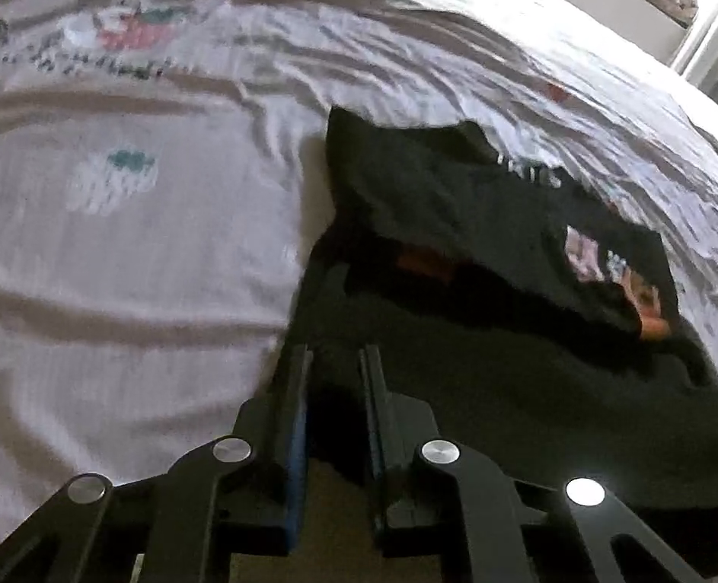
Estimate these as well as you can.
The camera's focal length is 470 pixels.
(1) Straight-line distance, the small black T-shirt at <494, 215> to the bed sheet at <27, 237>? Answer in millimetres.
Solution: 354
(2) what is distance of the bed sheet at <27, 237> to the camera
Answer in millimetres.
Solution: 235
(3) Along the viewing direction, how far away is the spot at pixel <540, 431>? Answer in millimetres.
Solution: 271
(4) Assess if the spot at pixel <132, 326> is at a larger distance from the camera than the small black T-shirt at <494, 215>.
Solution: No
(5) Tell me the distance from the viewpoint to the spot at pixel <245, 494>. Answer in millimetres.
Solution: 71
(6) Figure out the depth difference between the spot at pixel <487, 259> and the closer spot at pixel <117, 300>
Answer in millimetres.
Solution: 95
